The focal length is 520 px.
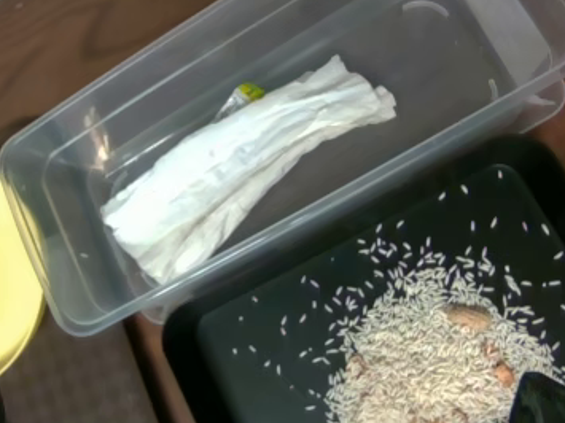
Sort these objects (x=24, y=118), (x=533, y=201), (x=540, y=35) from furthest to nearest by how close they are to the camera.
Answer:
(x=24, y=118)
(x=533, y=201)
(x=540, y=35)

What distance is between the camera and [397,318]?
34.8cm

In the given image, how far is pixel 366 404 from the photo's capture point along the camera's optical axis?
0.344 meters

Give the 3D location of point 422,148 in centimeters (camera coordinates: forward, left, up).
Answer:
(26.6, -7.0, 3.1)

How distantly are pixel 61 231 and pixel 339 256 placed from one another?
18.6cm

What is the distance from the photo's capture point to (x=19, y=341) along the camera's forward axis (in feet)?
1.299

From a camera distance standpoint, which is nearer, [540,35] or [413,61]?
[540,35]

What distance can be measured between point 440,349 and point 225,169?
0.183 metres

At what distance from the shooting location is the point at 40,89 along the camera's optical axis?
429 millimetres

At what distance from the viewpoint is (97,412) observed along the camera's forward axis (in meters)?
0.379

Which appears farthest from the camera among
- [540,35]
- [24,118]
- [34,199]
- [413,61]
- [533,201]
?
[24,118]

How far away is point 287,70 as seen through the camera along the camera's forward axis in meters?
0.384

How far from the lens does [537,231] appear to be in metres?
0.338

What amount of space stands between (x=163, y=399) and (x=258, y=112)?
8.65 inches

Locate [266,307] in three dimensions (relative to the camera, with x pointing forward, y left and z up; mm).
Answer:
(366, 12, -69)

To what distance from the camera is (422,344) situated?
1.123 feet

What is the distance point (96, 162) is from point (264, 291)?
152 millimetres

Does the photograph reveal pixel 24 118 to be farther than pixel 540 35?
Yes

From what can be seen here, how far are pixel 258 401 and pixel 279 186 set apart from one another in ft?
0.500

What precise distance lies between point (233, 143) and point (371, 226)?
0.360 ft

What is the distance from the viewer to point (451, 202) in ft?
1.152

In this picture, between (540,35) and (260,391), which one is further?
(260,391)

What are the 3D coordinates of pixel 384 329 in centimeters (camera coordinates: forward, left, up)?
(34.8, -6.8, -8.0)
